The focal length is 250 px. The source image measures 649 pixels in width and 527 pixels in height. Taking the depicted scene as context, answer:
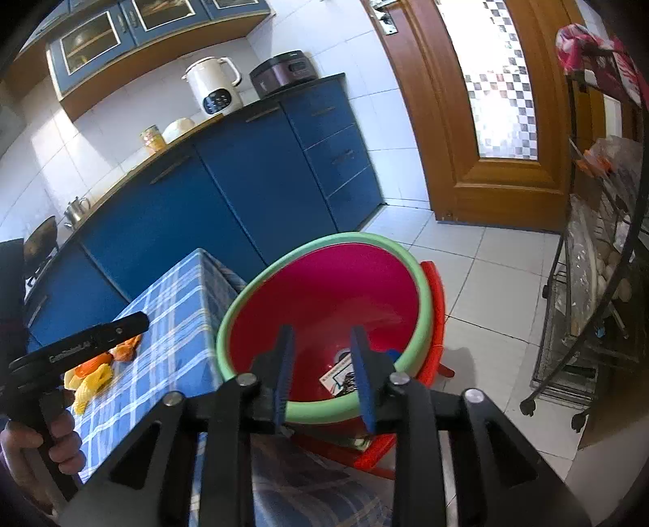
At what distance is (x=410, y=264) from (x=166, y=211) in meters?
0.70

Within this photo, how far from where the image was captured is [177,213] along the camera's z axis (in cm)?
66.4

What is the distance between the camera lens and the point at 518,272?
0.72 metres

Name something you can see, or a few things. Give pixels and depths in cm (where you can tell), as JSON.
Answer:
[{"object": "kettle", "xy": [213, 87], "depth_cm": 69.5}, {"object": "red stool", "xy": [438, 307], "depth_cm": 23.2}, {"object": "wire rack", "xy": [600, 263]}]

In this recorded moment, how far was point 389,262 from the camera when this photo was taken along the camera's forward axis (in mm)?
304

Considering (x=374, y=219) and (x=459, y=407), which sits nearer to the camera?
(x=459, y=407)

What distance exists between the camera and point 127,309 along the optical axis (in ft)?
1.45

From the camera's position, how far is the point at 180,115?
3.082 ft

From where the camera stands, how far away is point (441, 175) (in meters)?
0.90

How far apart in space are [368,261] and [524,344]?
24.90 inches

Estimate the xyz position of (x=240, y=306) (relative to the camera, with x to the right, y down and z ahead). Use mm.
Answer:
(-109, 51, 316)

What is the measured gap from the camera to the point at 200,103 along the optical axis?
2.427 feet

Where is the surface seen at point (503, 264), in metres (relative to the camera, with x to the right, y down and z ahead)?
(0.696, -0.014, 0.775)

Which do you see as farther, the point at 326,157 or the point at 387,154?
the point at 387,154

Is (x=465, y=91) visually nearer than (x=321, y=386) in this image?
No

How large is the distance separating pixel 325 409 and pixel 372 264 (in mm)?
206

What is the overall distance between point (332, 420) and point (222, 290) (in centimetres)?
35.1

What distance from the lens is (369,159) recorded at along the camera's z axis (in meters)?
1.21
